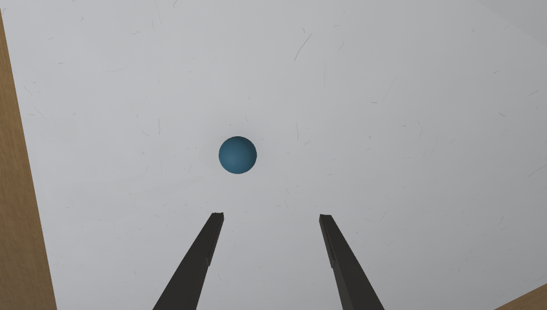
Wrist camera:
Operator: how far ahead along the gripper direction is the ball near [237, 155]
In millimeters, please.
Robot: 82
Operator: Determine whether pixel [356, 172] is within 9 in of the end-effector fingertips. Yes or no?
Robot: yes
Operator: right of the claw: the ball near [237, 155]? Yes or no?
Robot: no
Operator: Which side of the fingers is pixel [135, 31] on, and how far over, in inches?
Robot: 5.2 to the left
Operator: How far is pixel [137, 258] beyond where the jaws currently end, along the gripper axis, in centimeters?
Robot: 13.5
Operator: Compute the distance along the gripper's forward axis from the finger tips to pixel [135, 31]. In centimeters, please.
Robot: 12.3
